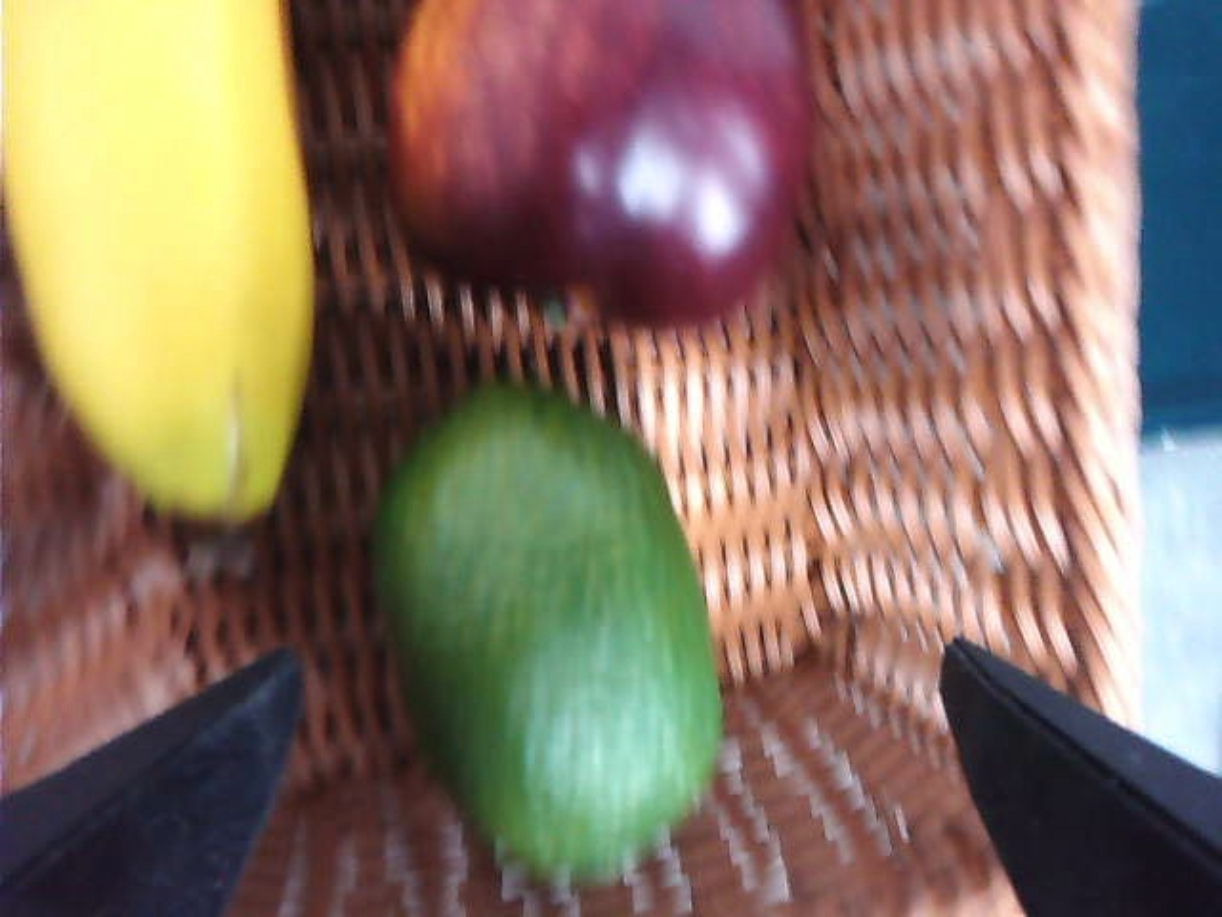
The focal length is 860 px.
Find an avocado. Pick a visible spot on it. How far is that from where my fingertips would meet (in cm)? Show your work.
Where the fingertips would meet: at (632, 667), depth ≈ 12.3 cm
Avocado: at (545, 633), depth ≈ 12.5 cm
Ahead = object depth − fingertip depth = 12.5 − 12.3 = 0.2 cm
Right of the fingertips ≈ -1.3 cm
Down from the fingertips ≈ -0.5 cm
Straight-line distance = √(ahead² + right² + down²) = √(0.2² + (-1.3)² + (-0.5)²) = 1.4 cm
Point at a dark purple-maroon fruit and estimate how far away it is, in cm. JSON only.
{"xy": [623, 146], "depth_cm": 11.2}
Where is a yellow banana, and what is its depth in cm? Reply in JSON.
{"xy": [161, 247], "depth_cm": 11.6}
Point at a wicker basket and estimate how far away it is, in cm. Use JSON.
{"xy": [917, 383], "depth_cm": 16.2}
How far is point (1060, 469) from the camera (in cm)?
14.5
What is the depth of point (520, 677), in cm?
12.4
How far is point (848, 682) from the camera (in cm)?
19.0
